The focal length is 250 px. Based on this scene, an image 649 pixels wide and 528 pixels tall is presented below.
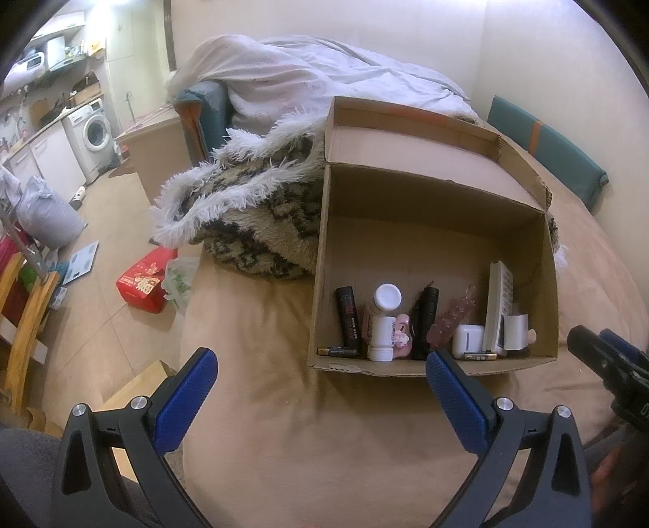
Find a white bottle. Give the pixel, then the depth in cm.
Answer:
(383, 327), 23.8 cm

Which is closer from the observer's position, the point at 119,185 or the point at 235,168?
the point at 235,168

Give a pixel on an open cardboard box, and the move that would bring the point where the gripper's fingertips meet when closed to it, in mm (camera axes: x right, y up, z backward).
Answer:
[429, 191], offset (111, 122, -99)

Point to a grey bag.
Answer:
(48,219)

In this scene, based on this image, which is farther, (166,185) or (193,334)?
(166,185)

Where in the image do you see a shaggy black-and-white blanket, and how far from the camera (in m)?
(252, 202), 0.285 m

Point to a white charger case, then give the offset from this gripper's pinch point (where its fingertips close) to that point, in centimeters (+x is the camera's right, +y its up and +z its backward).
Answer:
[467,340], offset (17.1, -4.2, -12.2)

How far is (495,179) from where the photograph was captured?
0.791 feet

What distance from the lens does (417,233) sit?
30.3cm

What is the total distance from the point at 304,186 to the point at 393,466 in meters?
0.322

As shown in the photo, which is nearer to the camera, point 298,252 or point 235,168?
point 298,252

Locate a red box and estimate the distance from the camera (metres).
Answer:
[146,280], 0.748 metres

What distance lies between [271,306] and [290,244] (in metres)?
0.077

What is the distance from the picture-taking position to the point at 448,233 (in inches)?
11.95

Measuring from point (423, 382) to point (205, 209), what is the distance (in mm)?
329

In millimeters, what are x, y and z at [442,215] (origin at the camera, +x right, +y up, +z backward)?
(146, 74, -272)

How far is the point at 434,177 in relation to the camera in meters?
0.210

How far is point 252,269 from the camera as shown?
308mm

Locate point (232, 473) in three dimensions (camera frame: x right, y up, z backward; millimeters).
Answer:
(-86, -189, -173)

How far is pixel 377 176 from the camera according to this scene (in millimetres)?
221

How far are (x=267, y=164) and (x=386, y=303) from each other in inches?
9.15

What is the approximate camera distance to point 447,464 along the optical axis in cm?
17.9

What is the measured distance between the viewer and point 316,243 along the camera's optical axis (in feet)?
0.943
